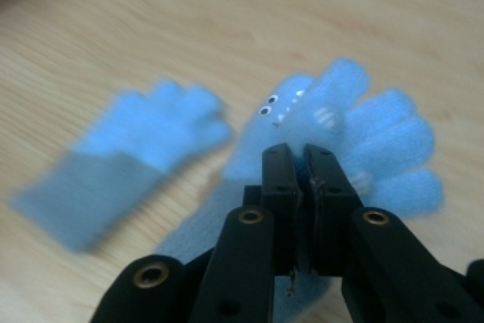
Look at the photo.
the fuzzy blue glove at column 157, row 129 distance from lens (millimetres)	193
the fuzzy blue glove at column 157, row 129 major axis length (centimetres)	12.9
